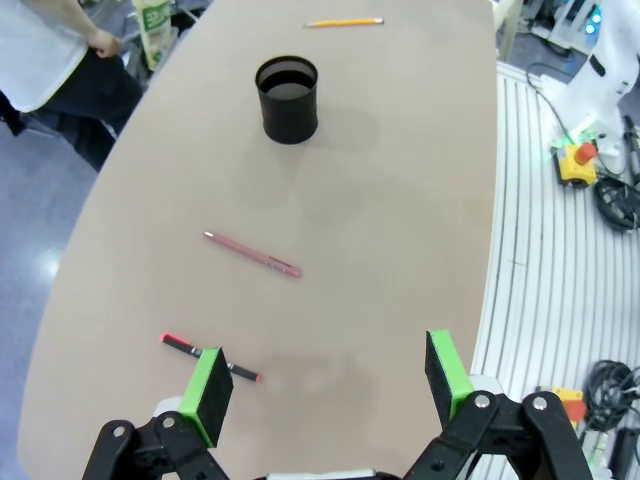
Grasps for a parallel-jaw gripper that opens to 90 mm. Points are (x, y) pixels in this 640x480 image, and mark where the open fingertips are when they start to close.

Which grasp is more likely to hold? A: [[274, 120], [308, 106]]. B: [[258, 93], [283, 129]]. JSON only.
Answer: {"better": "B", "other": "finger_hits_object"}

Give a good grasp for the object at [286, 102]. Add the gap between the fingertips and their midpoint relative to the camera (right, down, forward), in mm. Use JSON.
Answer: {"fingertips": [[255, 106], [319, 108]], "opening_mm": 86, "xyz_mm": [-44, -184, 454]}

